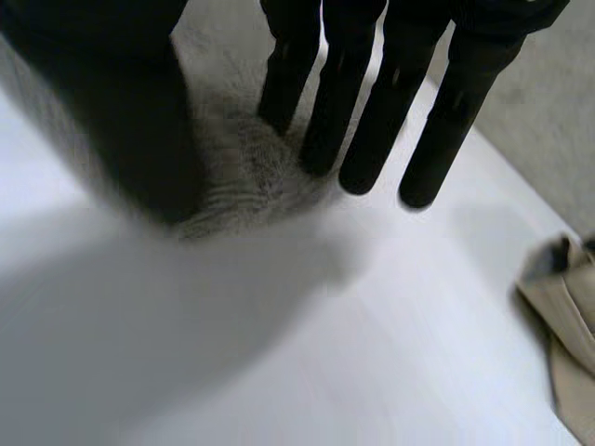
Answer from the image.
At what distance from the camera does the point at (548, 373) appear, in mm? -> 236 millimeters, roughly.
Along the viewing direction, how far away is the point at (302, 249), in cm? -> The depth is 17.8 centimeters.
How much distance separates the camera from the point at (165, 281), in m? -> Maybe 0.129 meters.
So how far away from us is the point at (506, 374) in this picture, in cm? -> Depth: 21.1 centimeters.
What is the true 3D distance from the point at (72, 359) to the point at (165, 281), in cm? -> My estimate is 3.7 centimeters.
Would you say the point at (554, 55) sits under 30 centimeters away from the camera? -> No.
